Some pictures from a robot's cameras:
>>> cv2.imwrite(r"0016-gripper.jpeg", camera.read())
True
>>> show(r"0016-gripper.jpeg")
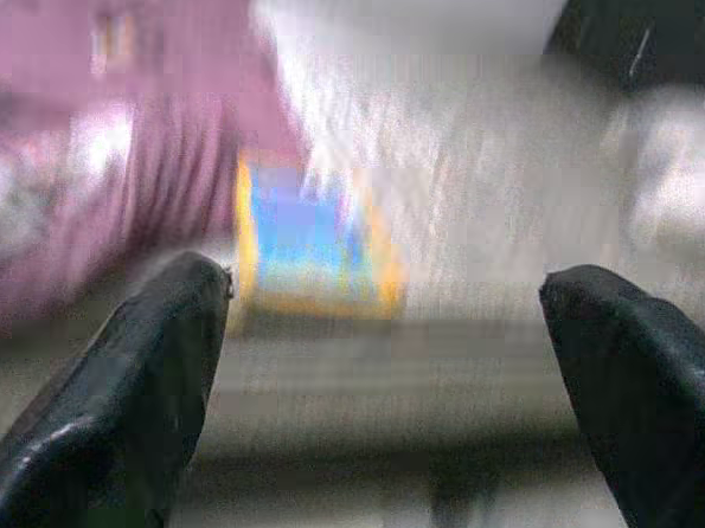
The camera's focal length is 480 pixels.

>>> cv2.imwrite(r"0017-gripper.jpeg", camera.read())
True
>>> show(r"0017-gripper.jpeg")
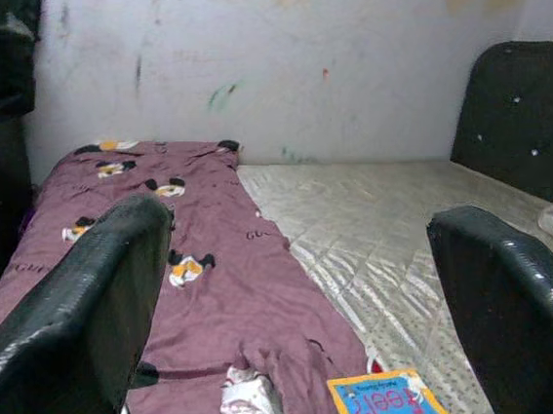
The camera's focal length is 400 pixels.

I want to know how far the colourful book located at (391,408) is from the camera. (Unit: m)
0.557

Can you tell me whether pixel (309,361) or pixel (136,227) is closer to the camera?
pixel (136,227)

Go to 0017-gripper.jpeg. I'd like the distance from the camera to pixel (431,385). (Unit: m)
0.622

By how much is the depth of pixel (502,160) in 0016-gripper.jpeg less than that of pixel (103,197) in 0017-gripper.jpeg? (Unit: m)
0.314

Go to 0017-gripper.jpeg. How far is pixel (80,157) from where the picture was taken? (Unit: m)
1.329

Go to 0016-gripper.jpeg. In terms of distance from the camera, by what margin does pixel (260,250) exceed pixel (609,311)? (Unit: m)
0.365

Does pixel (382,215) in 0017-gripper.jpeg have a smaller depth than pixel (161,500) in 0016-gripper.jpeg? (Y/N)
N

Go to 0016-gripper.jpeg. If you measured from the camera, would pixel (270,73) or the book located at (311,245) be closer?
book located at (311,245)

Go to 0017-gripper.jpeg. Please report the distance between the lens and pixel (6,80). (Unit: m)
0.988

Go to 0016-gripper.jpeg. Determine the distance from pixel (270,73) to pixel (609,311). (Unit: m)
0.719

